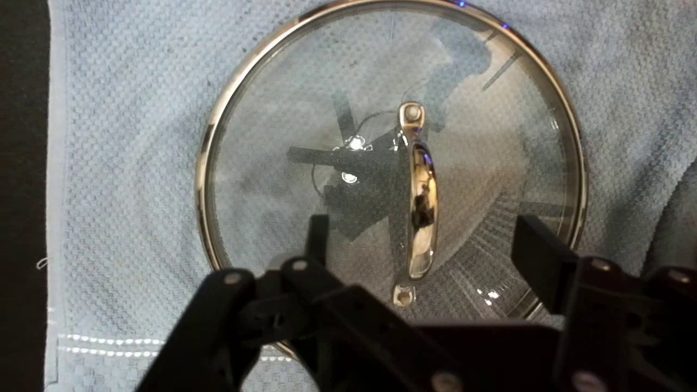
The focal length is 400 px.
Q: Give me the direct distance from the surface at (509, 147) to the surface at (669, 285).
A: 0.158 m
Q: Quick one: depth of the surface at (509, 147)?
A: 0.257 m
Q: Estimate how far from the lens the surface at (62, 193) is.
A: 0.247 m
Q: Is the surface at (669, 285) farther from the camera than the surface at (560, 27), or is it the other way around?
A: The surface at (560, 27)
Q: I'd like to know which is nearer the camera: the surface at (595, 163) or the surface at (234, 274).
A: The surface at (234, 274)
Q: is the surface at (359, 300) further away than 0.045 m from cam
(Y/N)
A: Y
Q: From the surface at (595, 163), how far is the surface at (234, 274)?
A: 0.258 m
